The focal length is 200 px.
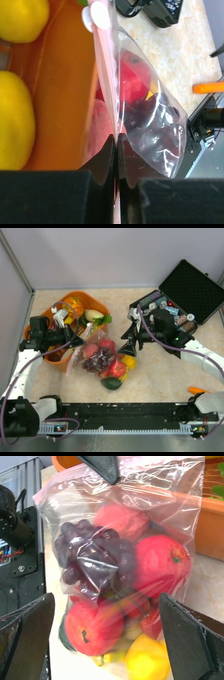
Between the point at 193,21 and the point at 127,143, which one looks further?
the point at 193,21

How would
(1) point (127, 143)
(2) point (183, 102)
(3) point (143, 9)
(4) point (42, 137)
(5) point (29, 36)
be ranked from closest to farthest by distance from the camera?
(1) point (127, 143), (4) point (42, 137), (5) point (29, 36), (3) point (143, 9), (2) point (183, 102)

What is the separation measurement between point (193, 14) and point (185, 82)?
0.243 m

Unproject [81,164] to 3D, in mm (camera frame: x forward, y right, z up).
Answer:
(155, -23, -40)

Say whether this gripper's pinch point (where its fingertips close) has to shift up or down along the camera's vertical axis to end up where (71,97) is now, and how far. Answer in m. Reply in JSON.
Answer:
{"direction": "up", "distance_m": 0.032}

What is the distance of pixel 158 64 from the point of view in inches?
19.80

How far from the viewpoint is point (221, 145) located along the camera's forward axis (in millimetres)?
724

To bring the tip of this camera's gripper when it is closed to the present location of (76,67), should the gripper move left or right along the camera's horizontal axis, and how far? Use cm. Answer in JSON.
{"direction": "left", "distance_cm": 3.6}

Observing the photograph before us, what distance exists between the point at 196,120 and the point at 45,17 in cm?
51.1

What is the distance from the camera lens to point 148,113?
0.703ft

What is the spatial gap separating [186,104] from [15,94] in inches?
19.52

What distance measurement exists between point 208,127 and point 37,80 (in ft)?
1.776

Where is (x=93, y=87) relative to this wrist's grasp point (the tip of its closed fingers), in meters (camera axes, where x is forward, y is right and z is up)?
(0.014, -0.019, 0.039)

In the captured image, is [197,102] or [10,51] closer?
[10,51]

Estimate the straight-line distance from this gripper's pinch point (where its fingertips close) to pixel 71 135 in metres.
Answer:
0.042

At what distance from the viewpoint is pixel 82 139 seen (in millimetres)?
159

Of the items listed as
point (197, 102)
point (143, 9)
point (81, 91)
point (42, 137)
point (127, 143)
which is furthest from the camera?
point (197, 102)

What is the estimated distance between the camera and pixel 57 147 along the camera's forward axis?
0.584 feet

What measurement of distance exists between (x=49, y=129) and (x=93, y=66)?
74 millimetres

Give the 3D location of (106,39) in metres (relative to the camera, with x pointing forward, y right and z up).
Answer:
(0.127, -0.004, 0.046)

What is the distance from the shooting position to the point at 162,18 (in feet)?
1.519

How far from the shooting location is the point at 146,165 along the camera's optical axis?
0.290 ft

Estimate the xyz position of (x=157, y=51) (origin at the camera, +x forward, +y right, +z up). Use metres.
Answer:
(0.499, 0.112, 0.151)

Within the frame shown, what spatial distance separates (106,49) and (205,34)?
696mm

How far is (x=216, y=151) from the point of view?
2.277 ft

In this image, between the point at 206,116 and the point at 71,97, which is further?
the point at 206,116

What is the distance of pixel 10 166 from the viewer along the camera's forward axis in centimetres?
17.2
